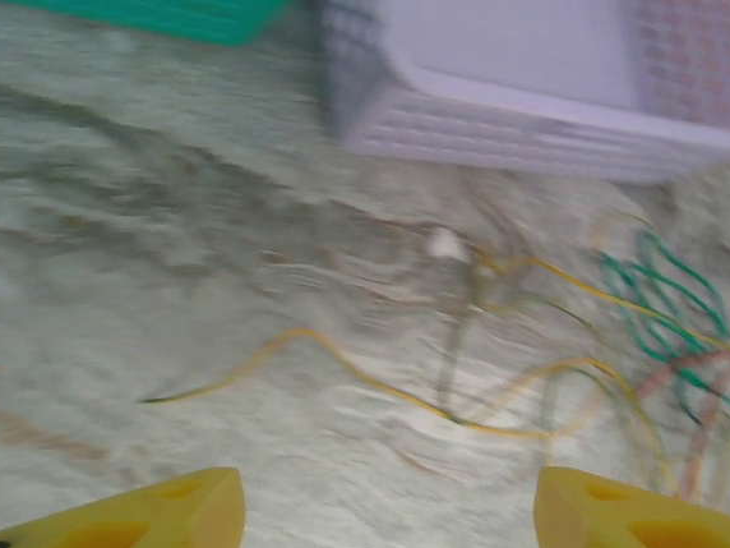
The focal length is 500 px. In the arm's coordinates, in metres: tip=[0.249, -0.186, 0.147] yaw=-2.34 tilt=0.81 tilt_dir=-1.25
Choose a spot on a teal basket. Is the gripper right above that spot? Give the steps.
Teal basket: pixel (223, 22)
Going straight down, the gripper lands at: (250, 460)
Error right in the image ≈ -0.030 m
Error up in the image ≈ 0.177 m
Image right, in the arm's axes = (cos(yaw), sin(yaw)) = (cos(-2.34), sin(-2.34)) = (-0.696, -0.718)
Image up, in the arm's axes = (-sin(yaw), cos(yaw)) = (0.718, -0.696)
Move = error right · image right + error up · image up = -0.030 · (-0.696, -0.718) + 0.177 · (0.718, -0.696) = (0.148, -0.102) m
Goal = tip + move = (0.249, -0.186) + (0.148, -0.102) = (0.397, -0.288) m
Length of the move = √(0.148² + (-0.102)²) = 0.180 m
Lined up (within 0.02 m)? 0.180 ≥ 0.02, so no
